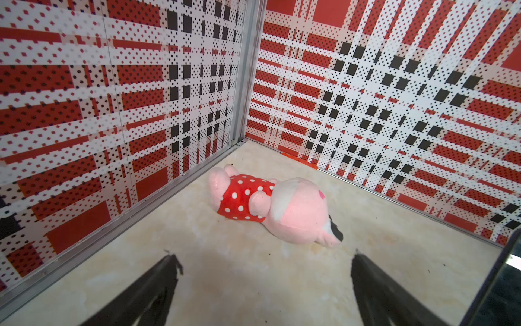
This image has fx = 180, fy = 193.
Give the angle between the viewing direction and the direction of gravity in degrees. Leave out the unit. 58
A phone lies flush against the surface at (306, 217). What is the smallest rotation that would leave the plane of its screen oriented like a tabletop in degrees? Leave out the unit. 49
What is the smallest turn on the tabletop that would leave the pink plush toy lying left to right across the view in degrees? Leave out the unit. 22
